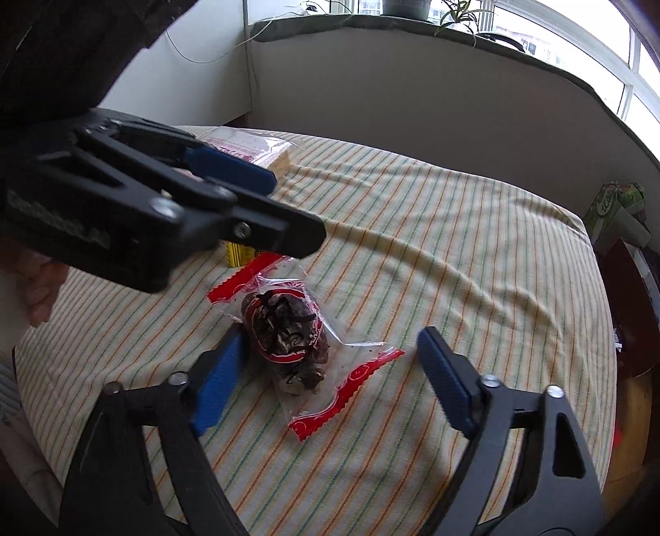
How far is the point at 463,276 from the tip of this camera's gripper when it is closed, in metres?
0.085

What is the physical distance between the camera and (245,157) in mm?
169

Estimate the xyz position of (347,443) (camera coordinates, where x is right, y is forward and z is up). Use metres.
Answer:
(0.007, 0.087, -0.078)

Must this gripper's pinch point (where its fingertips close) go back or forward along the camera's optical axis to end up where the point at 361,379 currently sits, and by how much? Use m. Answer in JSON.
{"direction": "back", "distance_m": 0.038}

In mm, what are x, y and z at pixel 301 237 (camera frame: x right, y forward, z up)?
(-11, 95, 9)

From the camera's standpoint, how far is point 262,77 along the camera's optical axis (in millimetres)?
617

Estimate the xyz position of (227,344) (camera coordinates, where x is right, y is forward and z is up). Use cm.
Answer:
(-4.0, 9.0, -3.3)

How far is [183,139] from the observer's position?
105mm

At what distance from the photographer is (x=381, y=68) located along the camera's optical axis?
473 millimetres

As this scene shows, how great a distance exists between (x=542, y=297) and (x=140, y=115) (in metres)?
0.747

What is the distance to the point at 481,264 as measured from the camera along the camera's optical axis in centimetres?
15.0

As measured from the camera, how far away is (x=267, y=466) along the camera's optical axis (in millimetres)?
79

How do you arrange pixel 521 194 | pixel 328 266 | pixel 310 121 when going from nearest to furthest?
pixel 328 266 < pixel 521 194 < pixel 310 121

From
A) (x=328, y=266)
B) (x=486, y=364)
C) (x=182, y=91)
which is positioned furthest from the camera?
(x=182, y=91)

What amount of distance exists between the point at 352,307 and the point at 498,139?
0.599 meters

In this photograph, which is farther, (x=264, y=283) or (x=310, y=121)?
(x=310, y=121)

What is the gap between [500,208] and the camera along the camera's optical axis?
0.188m

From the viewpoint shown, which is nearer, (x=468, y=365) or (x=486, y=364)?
(x=468, y=365)

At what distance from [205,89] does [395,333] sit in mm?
761

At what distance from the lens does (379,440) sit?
88mm

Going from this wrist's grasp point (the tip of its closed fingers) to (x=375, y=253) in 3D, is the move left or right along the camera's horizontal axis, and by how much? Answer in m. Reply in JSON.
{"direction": "right", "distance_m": 0.026}

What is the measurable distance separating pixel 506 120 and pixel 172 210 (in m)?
0.657

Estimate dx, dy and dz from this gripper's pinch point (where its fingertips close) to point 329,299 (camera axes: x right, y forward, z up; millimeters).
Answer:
(-2, 6, 16)

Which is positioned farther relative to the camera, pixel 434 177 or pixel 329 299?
pixel 434 177

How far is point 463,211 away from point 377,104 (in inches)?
20.04

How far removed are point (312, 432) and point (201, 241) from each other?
80 millimetres

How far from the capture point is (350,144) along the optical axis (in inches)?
9.91
